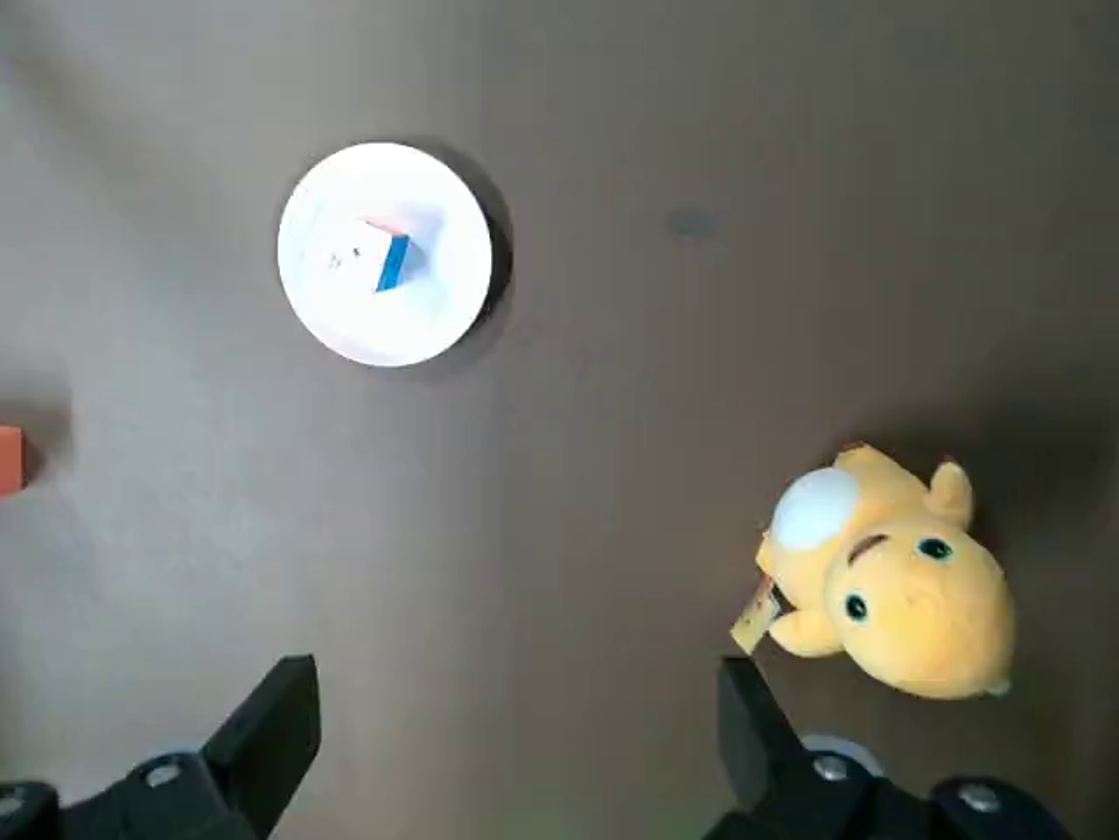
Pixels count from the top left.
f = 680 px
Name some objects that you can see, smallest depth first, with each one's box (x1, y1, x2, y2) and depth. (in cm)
1. yellow plush toy: [733, 444, 1014, 698], 42.0 cm
2. blue and white block: [348, 220, 411, 292], 53.6 cm
3. white round plate: [278, 144, 493, 368], 57.8 cm
4. orange block: [0, 425, 24, 497], 63.0 cm

